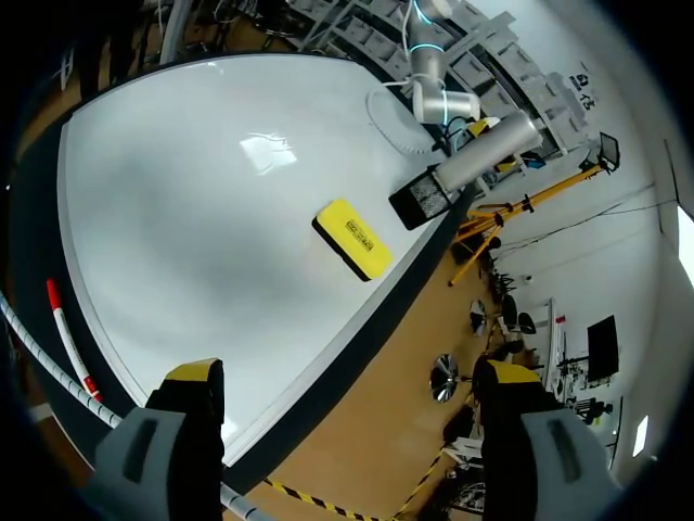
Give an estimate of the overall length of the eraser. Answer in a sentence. The span of the eraser along its longest direction is 11.2 cm.
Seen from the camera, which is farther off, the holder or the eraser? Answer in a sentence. Of the pair the holder and the eraser, the one farther out is the holder.
